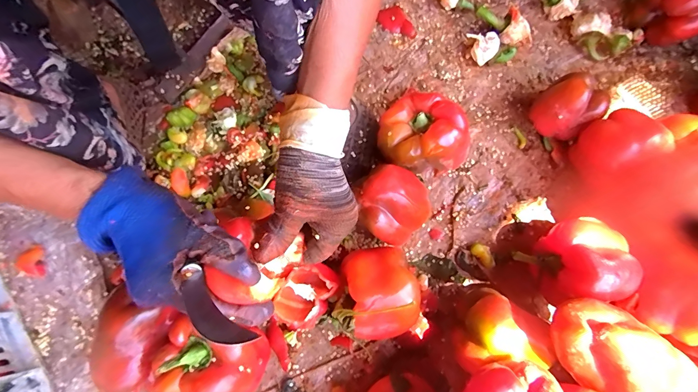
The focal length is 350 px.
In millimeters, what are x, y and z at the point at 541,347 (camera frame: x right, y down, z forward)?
(192, 151, 345)

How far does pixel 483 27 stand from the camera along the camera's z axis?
21.14 inches

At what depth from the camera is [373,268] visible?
373 millimetres

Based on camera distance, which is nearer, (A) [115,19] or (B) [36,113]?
(B) [36,113]

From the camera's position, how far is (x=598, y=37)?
0.514m

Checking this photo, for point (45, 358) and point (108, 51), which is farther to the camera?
point (108, 51)

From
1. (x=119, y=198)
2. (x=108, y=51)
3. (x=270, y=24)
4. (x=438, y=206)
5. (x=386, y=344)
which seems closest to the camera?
(x=270, y=24)

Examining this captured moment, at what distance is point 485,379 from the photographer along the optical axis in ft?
0.966

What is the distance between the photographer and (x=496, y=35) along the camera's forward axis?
1.654ft

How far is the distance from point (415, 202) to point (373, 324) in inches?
5.51

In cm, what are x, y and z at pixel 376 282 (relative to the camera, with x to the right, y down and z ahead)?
(2.8, 9.0, 35.7)

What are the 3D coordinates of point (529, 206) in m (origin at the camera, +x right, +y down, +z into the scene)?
(0.243, 0.014, 0.464)

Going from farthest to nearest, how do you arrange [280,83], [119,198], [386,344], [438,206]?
[438,206], [386,344], [280,83], [119,198]

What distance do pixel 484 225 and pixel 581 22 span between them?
0.343m

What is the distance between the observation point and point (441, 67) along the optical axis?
522 mm

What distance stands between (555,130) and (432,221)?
0.654ft

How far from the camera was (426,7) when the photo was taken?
0.555 m

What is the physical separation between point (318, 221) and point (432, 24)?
0.422m

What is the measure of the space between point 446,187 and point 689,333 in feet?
0.948

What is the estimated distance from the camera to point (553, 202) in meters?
0.464

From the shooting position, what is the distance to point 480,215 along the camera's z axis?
46.4cm

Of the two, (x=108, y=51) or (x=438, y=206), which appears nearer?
(x=438, y=206)

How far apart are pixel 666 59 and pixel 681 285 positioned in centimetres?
37.3
